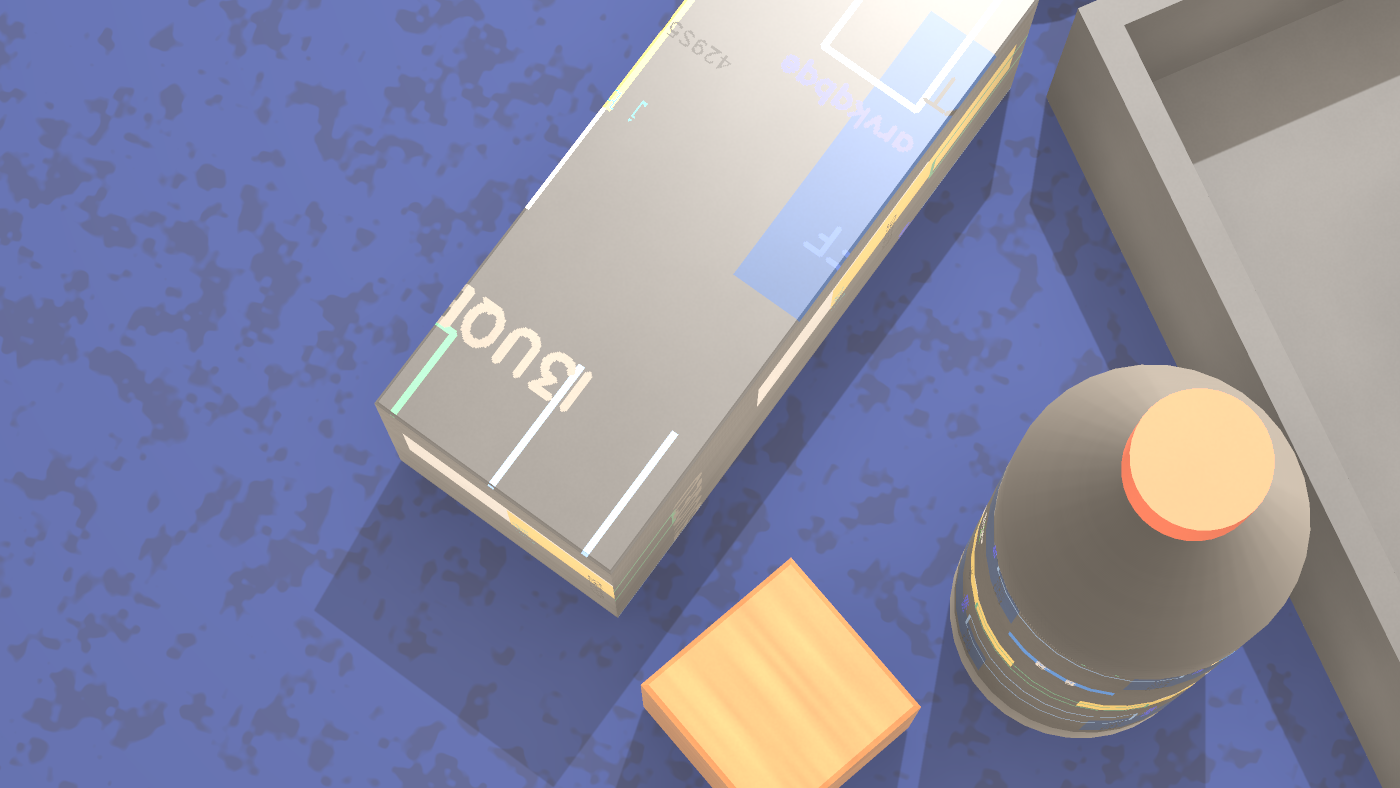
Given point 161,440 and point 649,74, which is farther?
point 161,440

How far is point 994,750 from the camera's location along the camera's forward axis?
848 mm

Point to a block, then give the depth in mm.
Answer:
(779, 693), 800 mm

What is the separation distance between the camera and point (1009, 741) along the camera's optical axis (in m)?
0.849

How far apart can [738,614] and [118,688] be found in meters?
0.176

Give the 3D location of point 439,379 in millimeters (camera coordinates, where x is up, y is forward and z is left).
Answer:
(4, 792, 66)

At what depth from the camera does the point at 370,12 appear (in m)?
0.893

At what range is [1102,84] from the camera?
82.3 cm

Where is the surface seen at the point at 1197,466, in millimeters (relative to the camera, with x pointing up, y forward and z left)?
(-15, 648, -103)

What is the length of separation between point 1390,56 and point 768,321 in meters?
0.215

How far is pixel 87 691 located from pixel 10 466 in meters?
0.067

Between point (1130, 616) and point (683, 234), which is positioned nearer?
point (1130, 616)

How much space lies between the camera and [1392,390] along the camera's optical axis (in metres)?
0.867

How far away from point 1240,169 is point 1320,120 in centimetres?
2.7

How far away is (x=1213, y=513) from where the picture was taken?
0.645 m

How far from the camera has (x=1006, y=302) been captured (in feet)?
2.871

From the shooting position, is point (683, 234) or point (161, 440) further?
point (161, 440)

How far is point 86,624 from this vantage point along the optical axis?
2.805 feet
